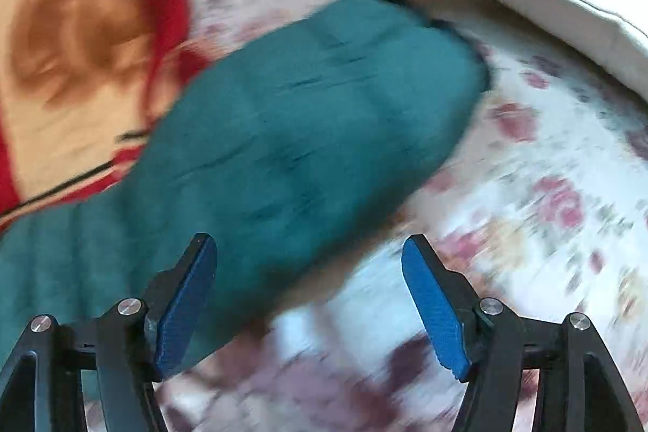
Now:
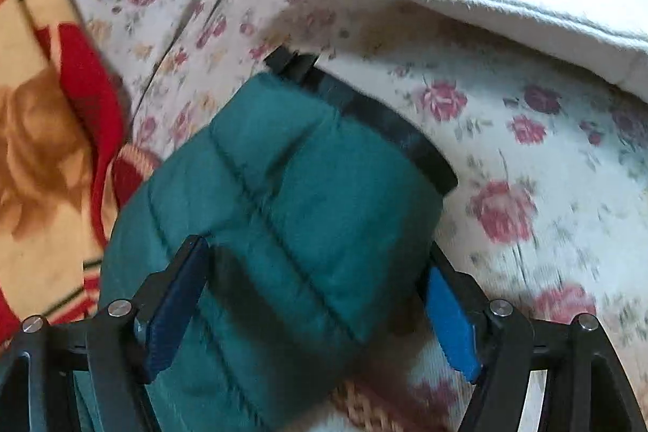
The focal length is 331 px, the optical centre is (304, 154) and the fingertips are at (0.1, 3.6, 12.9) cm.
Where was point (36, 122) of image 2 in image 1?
[108, 1]
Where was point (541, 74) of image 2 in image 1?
[550, 53]
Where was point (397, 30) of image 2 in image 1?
[440, 1]
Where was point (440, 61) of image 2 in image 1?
[473, 26]
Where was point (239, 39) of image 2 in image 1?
out of view
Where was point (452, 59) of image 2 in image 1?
[482, 27]
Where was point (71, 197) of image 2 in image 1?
[119, 78]
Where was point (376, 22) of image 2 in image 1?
out of view
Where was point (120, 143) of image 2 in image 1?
[182, 39]
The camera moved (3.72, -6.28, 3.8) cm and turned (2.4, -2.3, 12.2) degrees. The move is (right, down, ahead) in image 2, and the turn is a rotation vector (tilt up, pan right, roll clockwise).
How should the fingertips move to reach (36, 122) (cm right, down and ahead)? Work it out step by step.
Match in image 1: (108, 1)
Lens distortion: too large to triangulate
Estimated depth: about 21.9 cm
Right of the camera: about -23.6 cm
Down from the camera: about -2.9 cm
Offset = (right, down, depth) - fingertips = (-23.6, -2.9, 21.9) - (0.1, 3.6, 12.9) = (-23.7, -6.5, 9.0) cm
Would the fingertips close on that exact spot? no
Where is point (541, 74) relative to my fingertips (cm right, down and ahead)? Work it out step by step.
Match in image 1: (550, 53)
Lens distortion: too large to triangulate
Estimated depth: about 15.2 cm
Right of the camera: about 13.8 cm
Down from the camera: about -4.7 cm
Offset = (right, down, depth) - fingertips = (13.8, -4.7, 15.2) - (0.1, 3.6, 12.9) = (13.7, -8.3, 2.3) cm
Would the fingertips close on that exact spot? no
